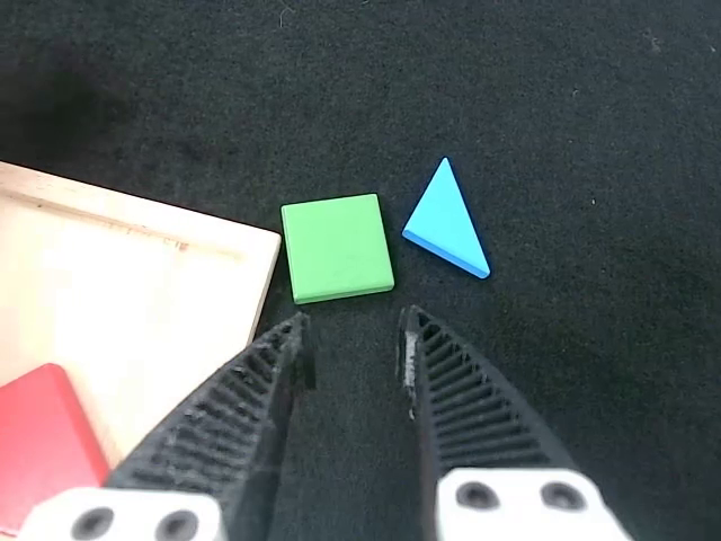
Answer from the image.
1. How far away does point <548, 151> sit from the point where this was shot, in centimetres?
20.7 cm
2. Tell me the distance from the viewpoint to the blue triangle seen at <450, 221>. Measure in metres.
0.186 m
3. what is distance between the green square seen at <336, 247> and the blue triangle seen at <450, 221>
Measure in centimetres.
4.3 cm
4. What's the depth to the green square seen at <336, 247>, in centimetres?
18.0 cm
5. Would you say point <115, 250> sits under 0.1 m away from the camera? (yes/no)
no
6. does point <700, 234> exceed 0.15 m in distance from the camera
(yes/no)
yes
